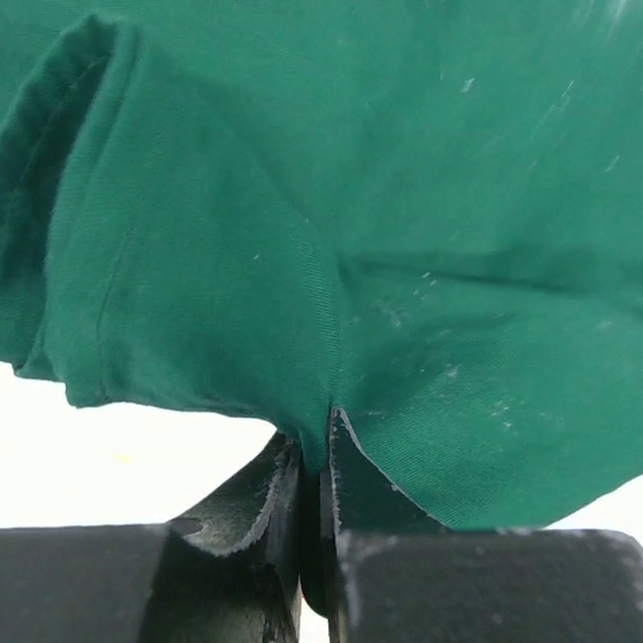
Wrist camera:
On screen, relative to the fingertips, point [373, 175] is higher.
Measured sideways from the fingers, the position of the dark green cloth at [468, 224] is 6 centimeters right.
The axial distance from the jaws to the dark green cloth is 10 centimeters.
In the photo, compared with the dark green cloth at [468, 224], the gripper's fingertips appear lower.
